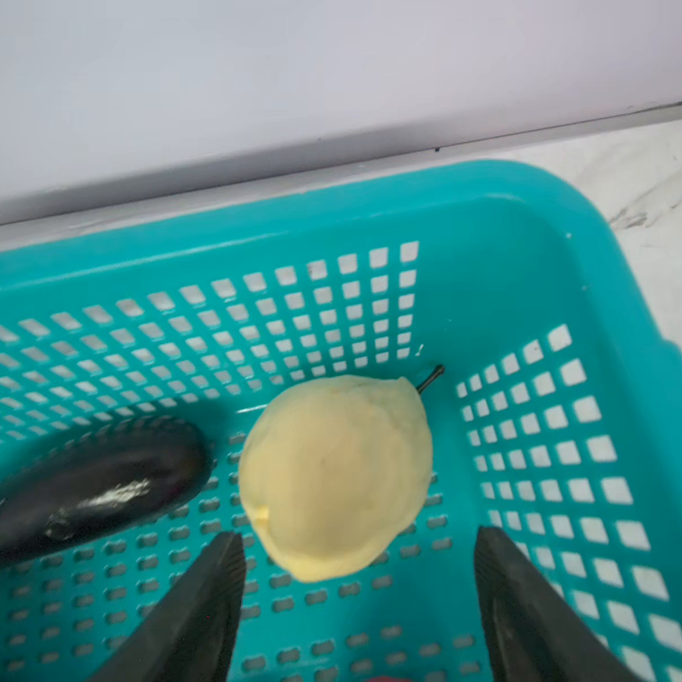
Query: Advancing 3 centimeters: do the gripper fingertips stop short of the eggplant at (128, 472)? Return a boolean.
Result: True
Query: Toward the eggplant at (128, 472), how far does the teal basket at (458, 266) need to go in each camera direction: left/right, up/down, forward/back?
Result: Left: 13.1 centimeters, down: 7.7 centimeters, forward: 2.0 centimeters
